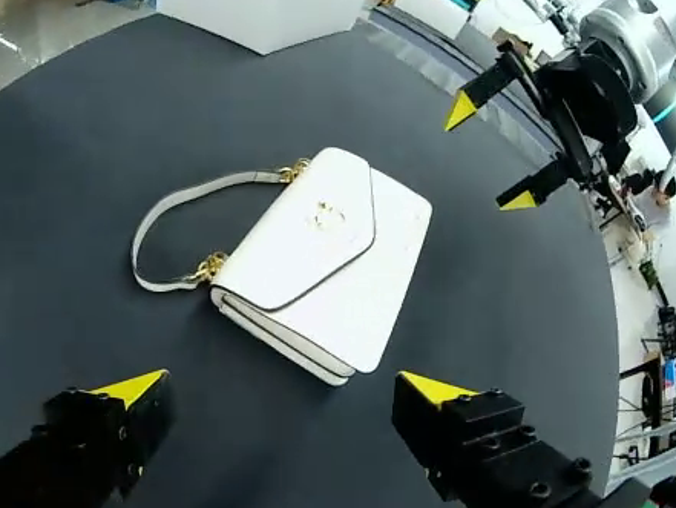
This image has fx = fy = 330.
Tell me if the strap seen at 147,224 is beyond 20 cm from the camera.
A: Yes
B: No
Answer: A
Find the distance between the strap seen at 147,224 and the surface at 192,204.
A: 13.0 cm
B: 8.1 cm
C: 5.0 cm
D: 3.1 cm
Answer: C
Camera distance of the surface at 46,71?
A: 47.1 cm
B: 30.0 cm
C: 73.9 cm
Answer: B
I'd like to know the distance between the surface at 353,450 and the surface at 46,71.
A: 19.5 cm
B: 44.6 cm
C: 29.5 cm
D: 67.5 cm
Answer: D
